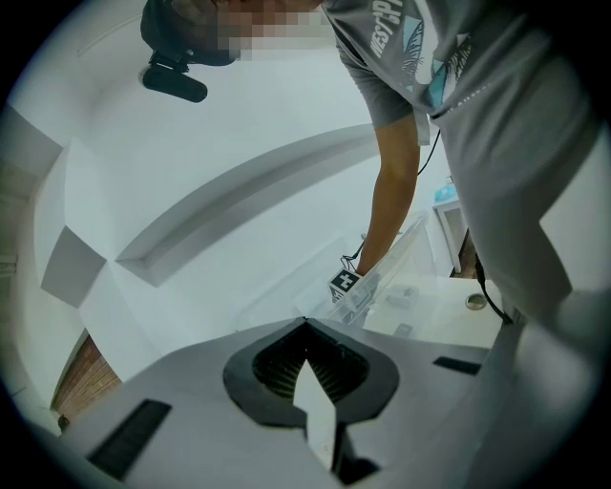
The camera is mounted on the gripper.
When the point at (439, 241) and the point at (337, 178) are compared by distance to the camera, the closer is the point at (337, 178).
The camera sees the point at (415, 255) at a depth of 11 inches.
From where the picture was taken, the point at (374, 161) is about 32 inches away.
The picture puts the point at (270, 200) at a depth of 24 inches.
